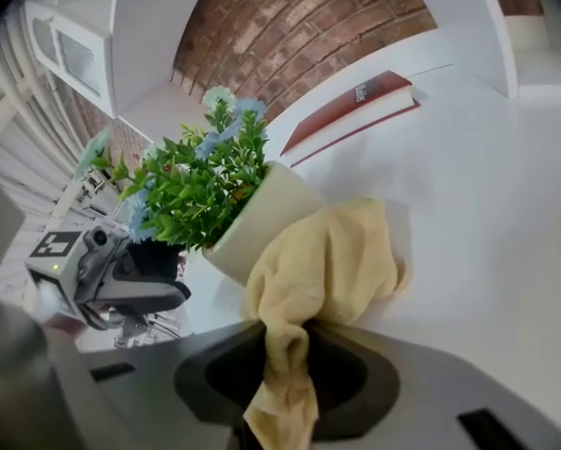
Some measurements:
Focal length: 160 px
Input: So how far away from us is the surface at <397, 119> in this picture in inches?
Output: 7.0
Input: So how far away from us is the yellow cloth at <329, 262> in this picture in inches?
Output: 4.1
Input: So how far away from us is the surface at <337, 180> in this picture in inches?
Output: 7.9
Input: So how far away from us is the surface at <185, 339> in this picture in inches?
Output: 2.3
